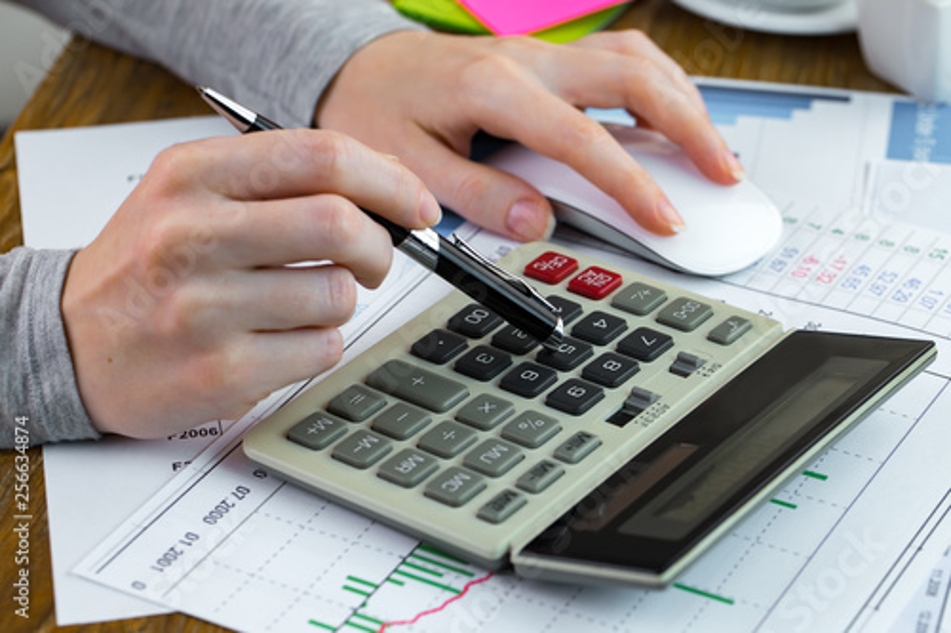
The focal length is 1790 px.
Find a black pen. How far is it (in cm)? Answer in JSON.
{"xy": [442, 251], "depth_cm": 51.4}
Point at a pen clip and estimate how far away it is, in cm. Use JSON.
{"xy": [503, 274], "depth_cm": 52.7}
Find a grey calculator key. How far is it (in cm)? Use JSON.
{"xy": [417, 386], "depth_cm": 50.8}
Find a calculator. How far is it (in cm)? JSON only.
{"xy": [581, 421], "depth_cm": 49.2}
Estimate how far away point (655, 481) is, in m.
0.471
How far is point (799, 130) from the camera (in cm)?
68.4
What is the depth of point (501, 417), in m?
0.494
